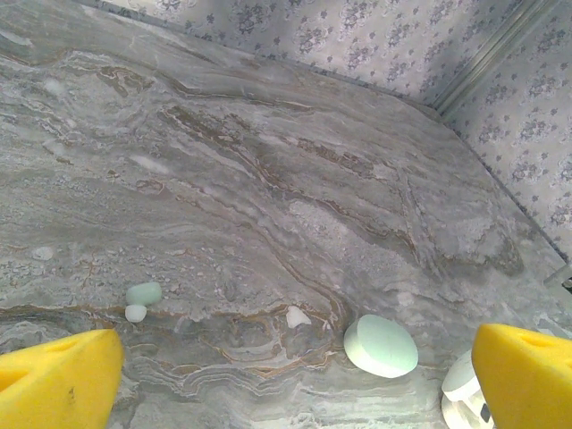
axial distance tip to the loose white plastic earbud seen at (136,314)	3.8 inches
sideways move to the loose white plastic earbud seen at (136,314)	3.8 inches to the left
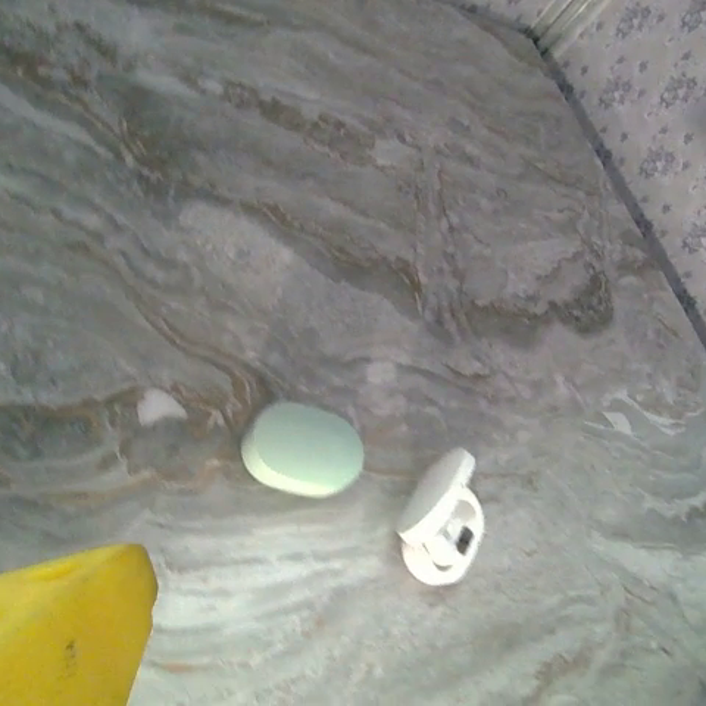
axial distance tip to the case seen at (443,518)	5.9 inches
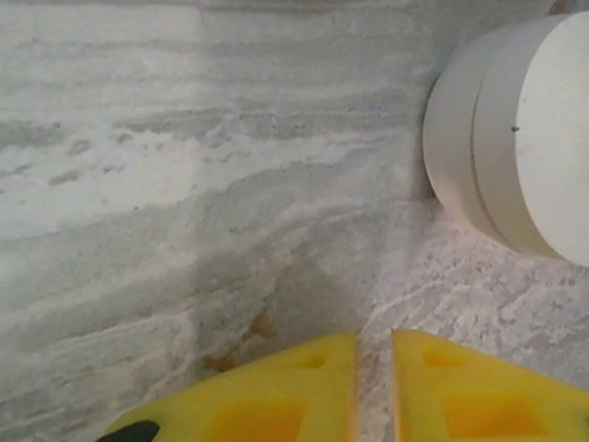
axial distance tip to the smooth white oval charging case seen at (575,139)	0.2 inches
